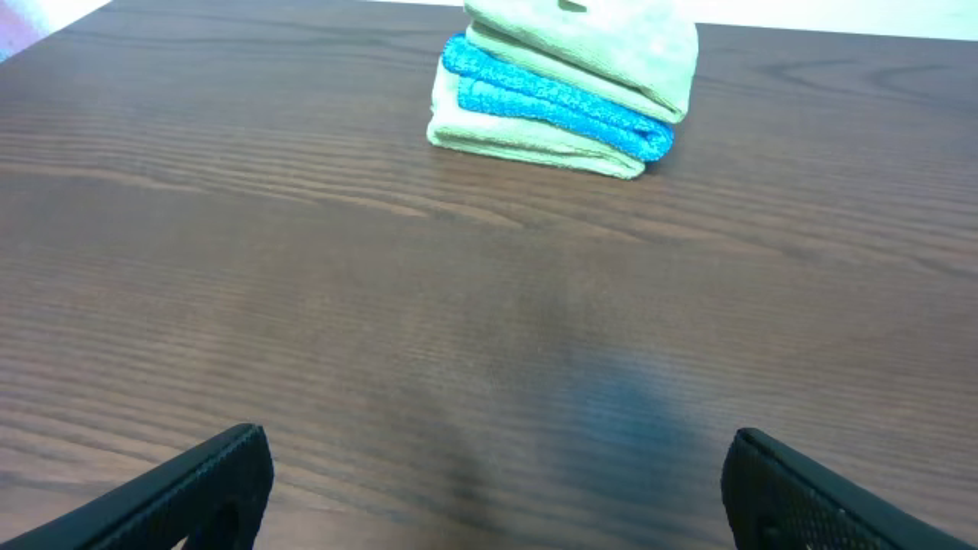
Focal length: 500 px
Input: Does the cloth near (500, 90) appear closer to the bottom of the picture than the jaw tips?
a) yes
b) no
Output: b) no
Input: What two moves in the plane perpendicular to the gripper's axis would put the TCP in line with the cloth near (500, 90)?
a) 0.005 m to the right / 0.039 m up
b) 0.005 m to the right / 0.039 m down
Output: a) 0.005 m to the right / 0.039 m up
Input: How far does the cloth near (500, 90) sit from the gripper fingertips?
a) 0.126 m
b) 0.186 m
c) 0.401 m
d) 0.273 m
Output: d) 0.273 m
